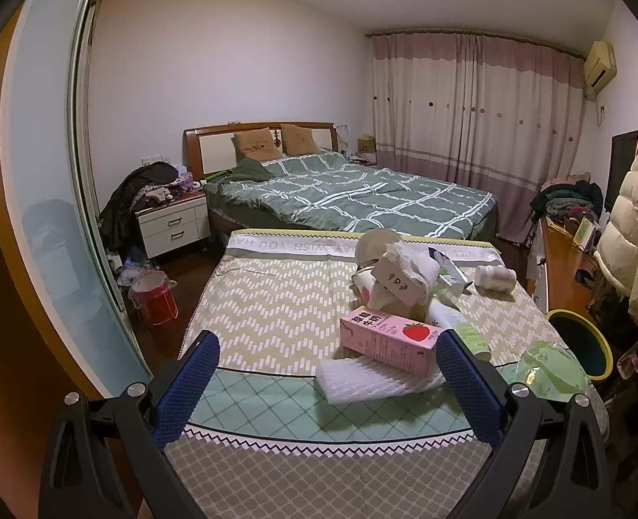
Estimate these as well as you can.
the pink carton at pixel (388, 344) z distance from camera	272 millimetres
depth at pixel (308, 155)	2566 millimetres
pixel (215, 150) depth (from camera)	2118 millimetres
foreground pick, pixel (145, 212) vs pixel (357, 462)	pixel (357, 462)
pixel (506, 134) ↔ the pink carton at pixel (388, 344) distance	3178 millimetres
